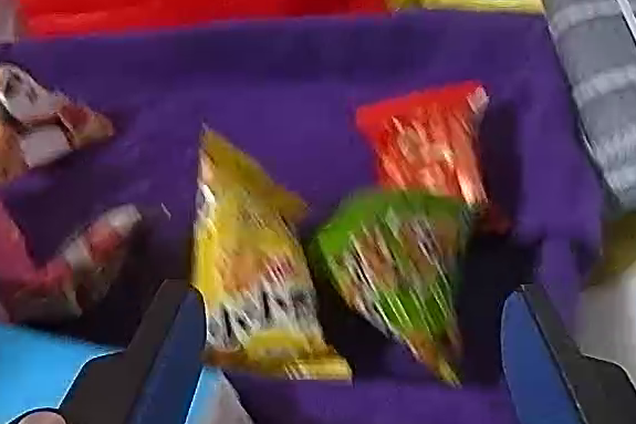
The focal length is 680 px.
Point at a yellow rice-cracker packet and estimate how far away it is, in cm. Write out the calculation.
Location: (249, 267)
Endpoints: (191, 277), (301, 247)
Size in pixels = sqrt((301 - 191)^2 + (277 - 247)^2) = 114 px
Real size: about 3.8 cm
Depth = focal length * real size / size in pixels = 680 * 3.8 / 114 = 22.7 cm
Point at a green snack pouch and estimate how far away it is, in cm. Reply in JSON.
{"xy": [391, 247], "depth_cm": 19.4}
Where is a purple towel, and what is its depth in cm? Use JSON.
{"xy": [280, 86], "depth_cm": 35.6}
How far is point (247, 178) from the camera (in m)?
0.23
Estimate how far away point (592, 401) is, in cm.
7.9
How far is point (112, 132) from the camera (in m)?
0.36
